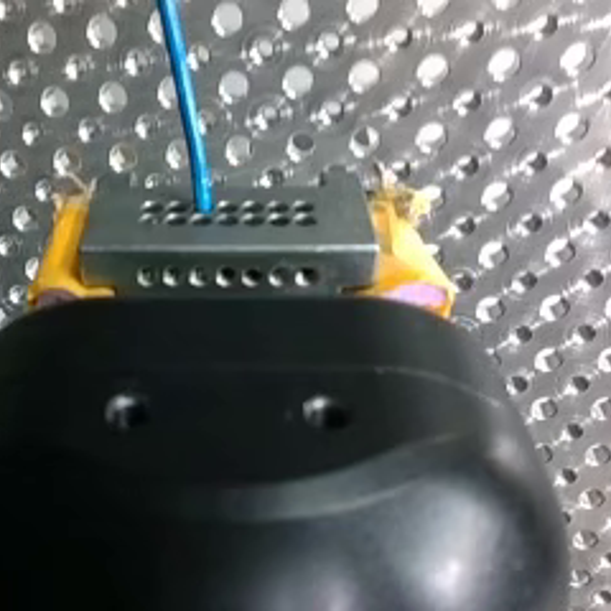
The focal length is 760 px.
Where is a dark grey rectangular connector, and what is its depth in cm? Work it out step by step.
Position in the image: (286, 240)
Edges: (85, 232), (372, 232)
Size in the image = 372 − 85 = 287 px
Actual size ≈ 4.6 cm
Distance from the camera = focal length × actual size / size in the image = 760 × 4.6 / 287 = 12.2 cm
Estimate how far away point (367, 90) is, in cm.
23.5
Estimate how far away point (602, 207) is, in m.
0.240
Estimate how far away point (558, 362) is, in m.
0.267
